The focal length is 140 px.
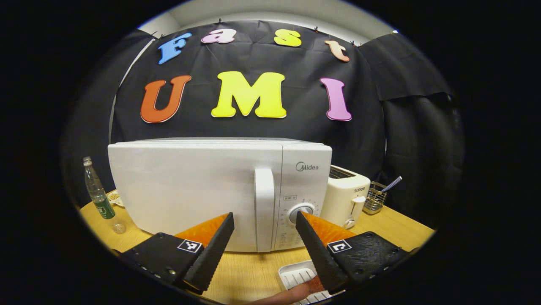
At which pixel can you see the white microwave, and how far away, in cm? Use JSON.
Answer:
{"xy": [198, 186], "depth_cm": 14.2}

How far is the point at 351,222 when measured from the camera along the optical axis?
23.4cm

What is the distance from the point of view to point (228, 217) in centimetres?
12.6

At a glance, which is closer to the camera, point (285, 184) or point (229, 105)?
point (285, 184)

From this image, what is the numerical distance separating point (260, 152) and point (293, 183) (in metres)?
0.058

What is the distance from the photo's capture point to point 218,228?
10.0 centimetres

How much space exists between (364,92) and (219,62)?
33.81 inches

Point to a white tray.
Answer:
(293, 274)

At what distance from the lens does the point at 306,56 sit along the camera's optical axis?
581 mm

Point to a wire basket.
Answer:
[376, 198]

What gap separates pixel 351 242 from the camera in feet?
0.196

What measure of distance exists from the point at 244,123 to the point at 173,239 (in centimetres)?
56.5

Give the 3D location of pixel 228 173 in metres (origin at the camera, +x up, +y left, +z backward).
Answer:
(-0.024, 0.046, -0.145)

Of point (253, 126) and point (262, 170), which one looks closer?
point (262, 170)

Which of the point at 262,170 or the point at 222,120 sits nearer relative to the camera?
the point at 262,170

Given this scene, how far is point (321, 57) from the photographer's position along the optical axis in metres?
0.578

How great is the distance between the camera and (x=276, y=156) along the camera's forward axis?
149 mm

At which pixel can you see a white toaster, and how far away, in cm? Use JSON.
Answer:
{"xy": [347, 195], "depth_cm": 21.8}

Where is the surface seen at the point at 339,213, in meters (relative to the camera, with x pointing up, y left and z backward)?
(-0.138, -0.145, -0.227)

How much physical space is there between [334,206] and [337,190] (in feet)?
0.138

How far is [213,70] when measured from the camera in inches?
20.54

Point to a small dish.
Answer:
[113,195]
